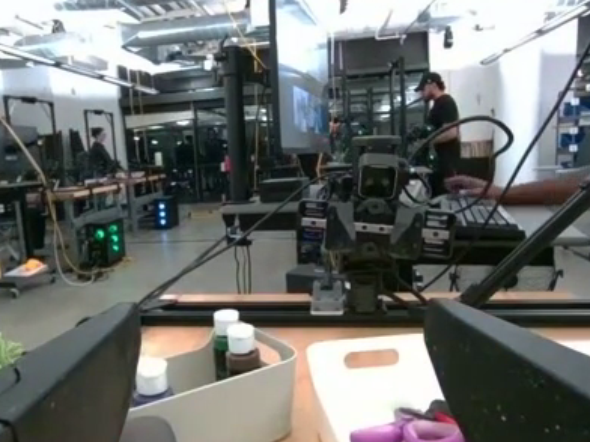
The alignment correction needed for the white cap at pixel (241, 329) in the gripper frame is 0.4 centimetres to the left and 20.0 centimetres down.
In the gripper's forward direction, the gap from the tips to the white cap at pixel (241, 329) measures 32.1 centimetres.
